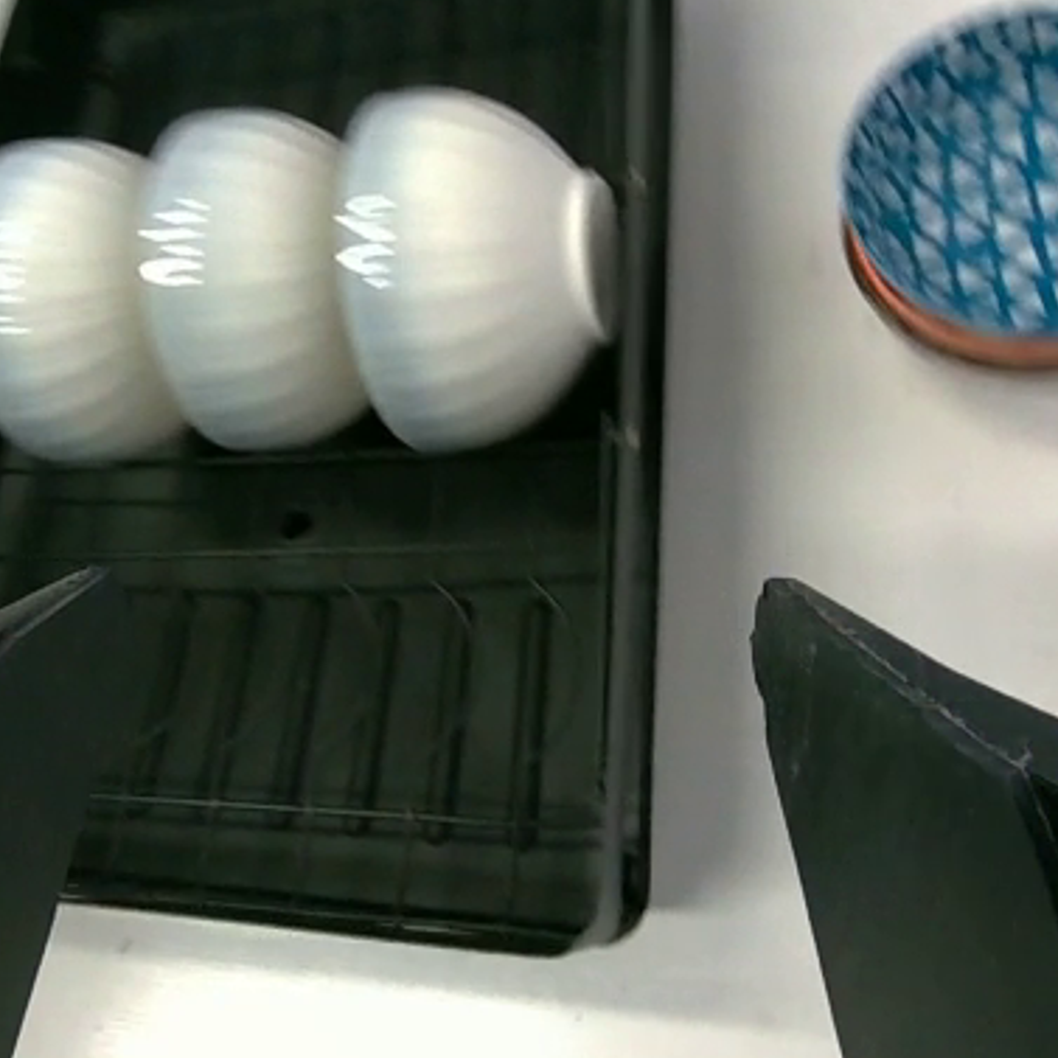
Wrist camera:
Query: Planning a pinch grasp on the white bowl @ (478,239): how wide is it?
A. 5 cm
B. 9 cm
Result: B
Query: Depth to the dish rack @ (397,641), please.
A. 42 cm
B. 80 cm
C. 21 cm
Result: A
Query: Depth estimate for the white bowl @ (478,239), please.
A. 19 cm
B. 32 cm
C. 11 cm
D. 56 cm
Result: B
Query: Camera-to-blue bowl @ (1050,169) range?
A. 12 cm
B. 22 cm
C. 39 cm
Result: C
